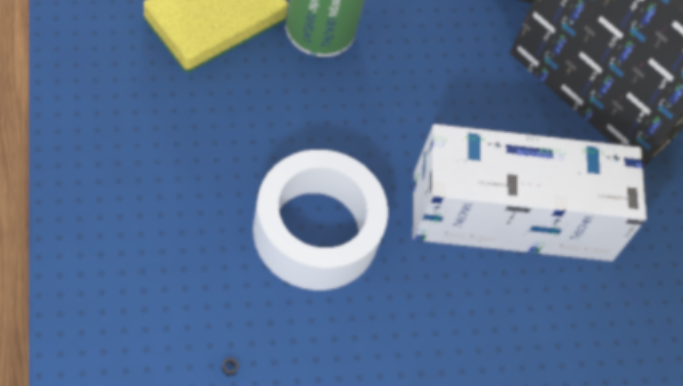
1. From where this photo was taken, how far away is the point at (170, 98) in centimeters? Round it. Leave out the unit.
117
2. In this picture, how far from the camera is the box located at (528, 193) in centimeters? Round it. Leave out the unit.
107
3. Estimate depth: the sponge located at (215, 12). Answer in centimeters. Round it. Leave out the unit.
118
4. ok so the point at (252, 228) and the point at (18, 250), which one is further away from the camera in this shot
point at (18, 250)
